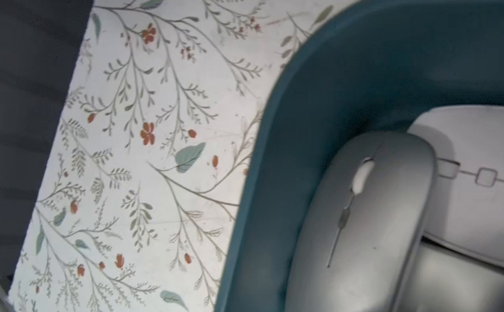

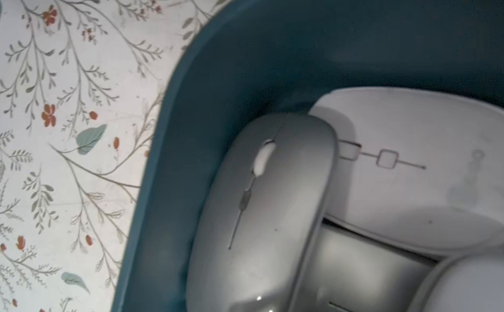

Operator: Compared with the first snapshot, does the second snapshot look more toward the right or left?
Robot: Right.
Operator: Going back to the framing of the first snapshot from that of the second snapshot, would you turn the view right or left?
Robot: Left.
